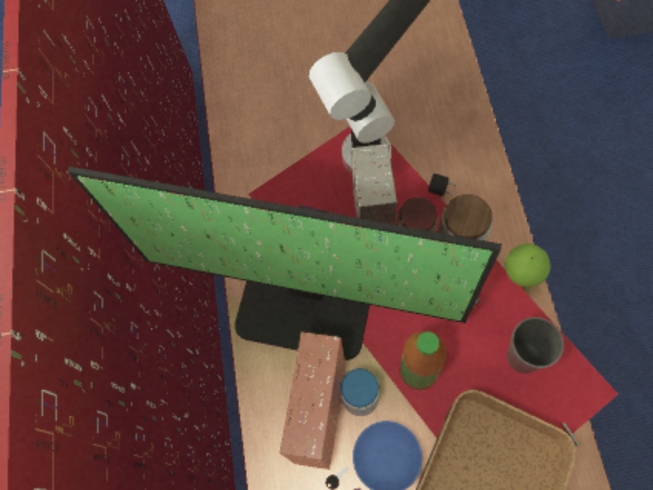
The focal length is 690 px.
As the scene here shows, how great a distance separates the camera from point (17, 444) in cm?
76.2

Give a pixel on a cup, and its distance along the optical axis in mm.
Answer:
[535, 345], 1144 mm

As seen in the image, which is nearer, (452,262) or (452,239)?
(452,239)

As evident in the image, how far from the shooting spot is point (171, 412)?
1.423 metres

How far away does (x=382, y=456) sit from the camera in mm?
1106

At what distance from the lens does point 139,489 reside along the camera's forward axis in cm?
114.4

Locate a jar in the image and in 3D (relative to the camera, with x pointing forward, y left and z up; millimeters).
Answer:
[359, 392], at (1049, -50, -220)

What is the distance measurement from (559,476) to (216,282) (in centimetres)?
136.8

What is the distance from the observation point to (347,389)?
1051mm

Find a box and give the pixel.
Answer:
[314,401]

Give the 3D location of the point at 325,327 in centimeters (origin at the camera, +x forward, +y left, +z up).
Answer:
(117.7, 0.1, -13.8)

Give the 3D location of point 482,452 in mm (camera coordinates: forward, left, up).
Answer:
(1098, -246, -324)

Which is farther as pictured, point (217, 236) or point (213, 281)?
point (213, 281)

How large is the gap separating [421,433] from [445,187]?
1.413 ft

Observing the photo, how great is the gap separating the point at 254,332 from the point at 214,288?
1036 mm

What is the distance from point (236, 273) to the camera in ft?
3.665

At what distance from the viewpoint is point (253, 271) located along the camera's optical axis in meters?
1.088

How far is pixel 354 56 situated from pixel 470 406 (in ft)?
1.919

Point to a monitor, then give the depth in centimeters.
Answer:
(296, 258), 97.9 centimeters

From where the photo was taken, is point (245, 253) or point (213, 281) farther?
point (213, 281)

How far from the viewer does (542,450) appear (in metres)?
1.093
